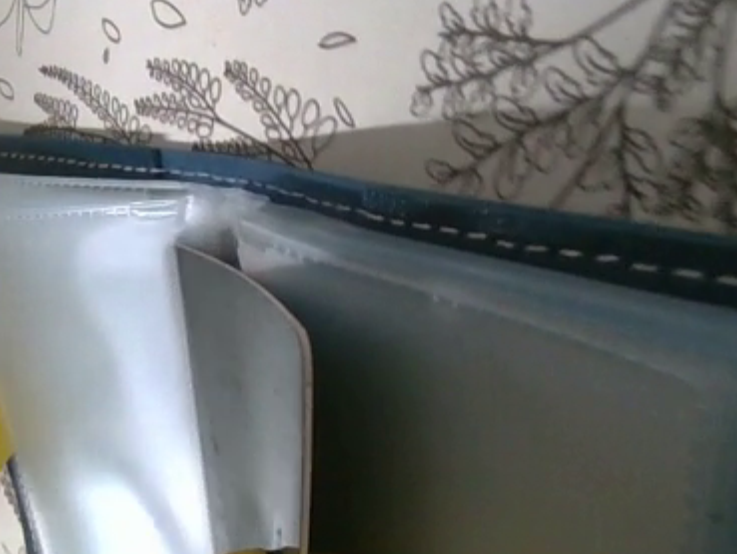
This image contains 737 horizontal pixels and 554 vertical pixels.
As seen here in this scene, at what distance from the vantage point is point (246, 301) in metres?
0.102

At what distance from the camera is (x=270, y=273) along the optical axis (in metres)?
0.100

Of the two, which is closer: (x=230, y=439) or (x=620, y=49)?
(x=620, y=49)

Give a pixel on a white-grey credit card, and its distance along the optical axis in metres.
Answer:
[250, 397], 0.106 metres

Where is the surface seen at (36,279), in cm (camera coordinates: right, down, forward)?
(-6.1, 0.0, 13.7)

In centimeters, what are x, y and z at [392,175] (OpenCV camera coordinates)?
(0.2, -1.1, 8.9)

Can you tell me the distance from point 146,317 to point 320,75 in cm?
5.3

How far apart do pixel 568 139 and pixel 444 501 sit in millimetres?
40

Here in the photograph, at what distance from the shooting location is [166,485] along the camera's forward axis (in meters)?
0.128

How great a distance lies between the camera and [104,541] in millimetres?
143

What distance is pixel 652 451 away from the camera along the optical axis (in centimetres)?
7.1

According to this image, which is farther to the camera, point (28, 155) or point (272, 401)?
point (28, 155)

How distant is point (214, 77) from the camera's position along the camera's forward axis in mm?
101

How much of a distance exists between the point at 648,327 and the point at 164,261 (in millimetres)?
72

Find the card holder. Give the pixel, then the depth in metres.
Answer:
(534, 225), 0.079 metres

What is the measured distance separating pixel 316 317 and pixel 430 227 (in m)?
0.019

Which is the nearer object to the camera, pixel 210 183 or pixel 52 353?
pixel 210 183

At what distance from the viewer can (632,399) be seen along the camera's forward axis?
0.071 meters

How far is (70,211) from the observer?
0.416 feet
